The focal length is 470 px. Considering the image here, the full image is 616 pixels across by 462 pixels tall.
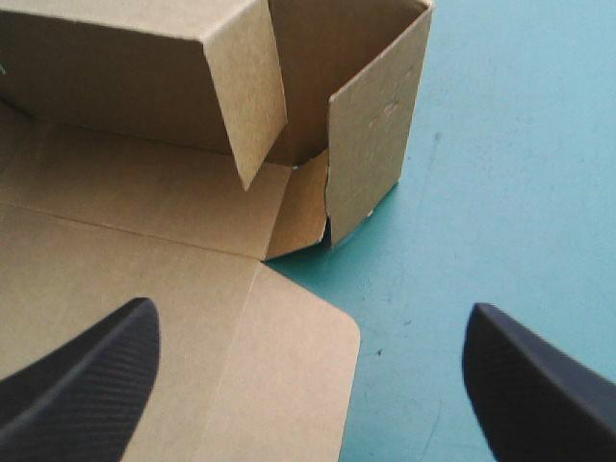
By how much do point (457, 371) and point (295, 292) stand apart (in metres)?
0.140

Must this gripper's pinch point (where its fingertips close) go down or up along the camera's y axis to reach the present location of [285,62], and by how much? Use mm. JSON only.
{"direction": "up", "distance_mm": 142}

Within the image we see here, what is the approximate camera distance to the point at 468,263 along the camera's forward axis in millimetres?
405

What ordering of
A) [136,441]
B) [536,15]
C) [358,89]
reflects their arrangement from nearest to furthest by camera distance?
[358,89] → [136,441] → [536,15]

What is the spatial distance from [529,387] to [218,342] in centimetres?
32.1

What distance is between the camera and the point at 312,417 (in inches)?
13.95

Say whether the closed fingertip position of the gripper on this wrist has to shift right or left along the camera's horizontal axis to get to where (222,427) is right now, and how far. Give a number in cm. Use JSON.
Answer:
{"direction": "left", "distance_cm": 6.3}

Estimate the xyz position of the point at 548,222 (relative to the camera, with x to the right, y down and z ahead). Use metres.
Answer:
(0.211, 0.012, 0.418)

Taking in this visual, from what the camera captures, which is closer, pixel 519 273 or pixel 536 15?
pixel 519 273

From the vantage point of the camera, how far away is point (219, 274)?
1.337 feet

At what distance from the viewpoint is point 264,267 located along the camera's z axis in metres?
0.410

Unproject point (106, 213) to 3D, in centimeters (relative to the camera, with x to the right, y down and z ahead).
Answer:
(-18.3, 0.4, 43.6)

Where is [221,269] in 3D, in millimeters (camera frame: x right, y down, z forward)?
(-73, 53, 409)

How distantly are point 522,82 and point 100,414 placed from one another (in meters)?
0.504

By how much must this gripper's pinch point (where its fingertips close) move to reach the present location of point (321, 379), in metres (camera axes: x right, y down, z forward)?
(0.010, 0.099, 0.244)

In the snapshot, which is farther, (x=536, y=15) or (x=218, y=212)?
(x=536, y=15)

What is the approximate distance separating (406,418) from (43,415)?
1.073 feet

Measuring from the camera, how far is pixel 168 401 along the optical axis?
363mm

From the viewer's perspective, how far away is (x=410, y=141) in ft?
1.520

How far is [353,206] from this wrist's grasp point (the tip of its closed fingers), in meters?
0.264

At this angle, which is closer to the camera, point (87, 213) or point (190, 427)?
point (190, 427)

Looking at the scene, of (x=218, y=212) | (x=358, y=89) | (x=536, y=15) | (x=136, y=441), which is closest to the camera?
(x=358, y=89)

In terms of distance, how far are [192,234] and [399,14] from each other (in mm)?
249

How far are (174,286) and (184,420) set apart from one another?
105 mm

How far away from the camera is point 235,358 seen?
376mm

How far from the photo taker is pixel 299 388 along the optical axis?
0.364m

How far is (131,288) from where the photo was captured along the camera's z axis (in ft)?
1.324
